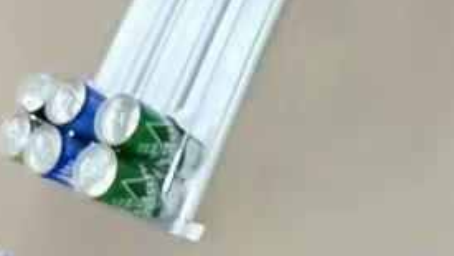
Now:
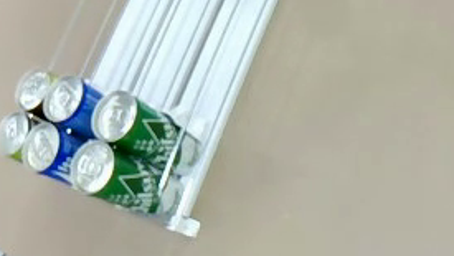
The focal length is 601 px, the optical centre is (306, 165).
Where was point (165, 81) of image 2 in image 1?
[169, 84]
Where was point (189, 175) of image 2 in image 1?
[192, 179]
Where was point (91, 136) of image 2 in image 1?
[94, 139]
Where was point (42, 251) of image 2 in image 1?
[43, 254]
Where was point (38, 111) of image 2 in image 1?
[41, 113]
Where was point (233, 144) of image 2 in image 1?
[238, 147]
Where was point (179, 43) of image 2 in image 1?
[183, 45]
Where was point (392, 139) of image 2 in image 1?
[398, 144]
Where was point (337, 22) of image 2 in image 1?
[343, 25]
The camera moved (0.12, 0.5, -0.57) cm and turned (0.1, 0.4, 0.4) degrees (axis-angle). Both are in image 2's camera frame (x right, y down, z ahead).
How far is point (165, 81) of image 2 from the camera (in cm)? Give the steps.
Same point in image 1: (169, 84)
Lens distortion: small
Corrected for the turn = (169, 84) rotated by (-0.1, -0.4, -0.4) degrees = (164, 86)
Parallax in y = 86 − 81 = 5 px, too small to triangulate
Estimated depth ≈ 70.5 cm
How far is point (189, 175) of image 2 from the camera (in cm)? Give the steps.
Same point in image 1: (192, 179)
Lens distortion: small
Corrected for the turn = (192, 179) rotated by (-0.1, -0.4, -0.4) degrees = (188, 181)
Parallax in y = 181 − 175 = 6 px, too small to triangulate
Estimated depth ≈ 65.6 cm
